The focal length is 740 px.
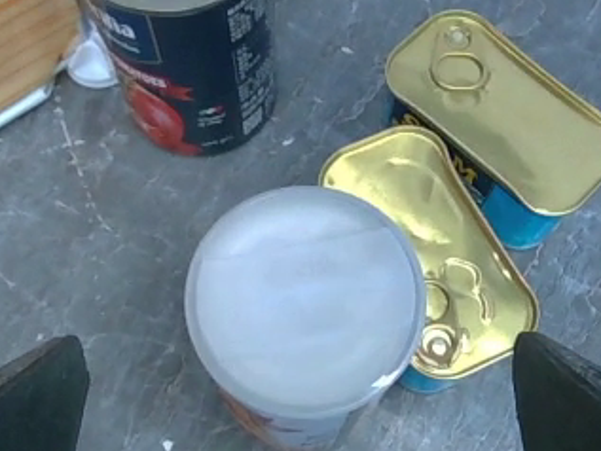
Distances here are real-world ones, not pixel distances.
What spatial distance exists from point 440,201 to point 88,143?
0.558 ft

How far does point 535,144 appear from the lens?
0.30 metres

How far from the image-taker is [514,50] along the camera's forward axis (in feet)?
1.03

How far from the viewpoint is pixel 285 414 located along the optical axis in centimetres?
18.9

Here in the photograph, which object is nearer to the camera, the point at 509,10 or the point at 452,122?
the point at 452,122

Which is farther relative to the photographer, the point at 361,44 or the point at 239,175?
the point at 361,44

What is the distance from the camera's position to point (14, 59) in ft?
1.08

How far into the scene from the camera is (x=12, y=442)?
0.11m

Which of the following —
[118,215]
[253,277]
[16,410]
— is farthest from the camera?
[118,215]

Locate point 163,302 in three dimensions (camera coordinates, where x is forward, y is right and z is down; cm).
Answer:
(32.3, -6.0, 3.4)

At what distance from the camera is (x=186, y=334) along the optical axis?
1.042 ft

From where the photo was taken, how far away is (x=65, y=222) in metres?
0.34

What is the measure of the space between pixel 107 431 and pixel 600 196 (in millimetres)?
244

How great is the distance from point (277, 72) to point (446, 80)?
3.66 inches

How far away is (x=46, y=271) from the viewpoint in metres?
0.33

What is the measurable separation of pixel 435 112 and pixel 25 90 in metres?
0.19

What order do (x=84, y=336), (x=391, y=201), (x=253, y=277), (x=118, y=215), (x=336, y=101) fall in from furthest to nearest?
1. (x=336, y=101)
2. (x=118, y=215)
3. (x=84, y=336)
4. (x=391, y=201)
5. (x=253, y=277)

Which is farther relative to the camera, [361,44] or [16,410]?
[361,44]

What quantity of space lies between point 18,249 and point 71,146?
0.06 metres

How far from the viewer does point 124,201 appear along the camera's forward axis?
0.34m

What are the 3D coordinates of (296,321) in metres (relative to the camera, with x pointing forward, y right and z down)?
(0.196, -0.001, 0.026)

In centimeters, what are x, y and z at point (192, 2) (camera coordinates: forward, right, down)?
(25.5, -3.7, -7.6)

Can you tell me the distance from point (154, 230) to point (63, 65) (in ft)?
0.30
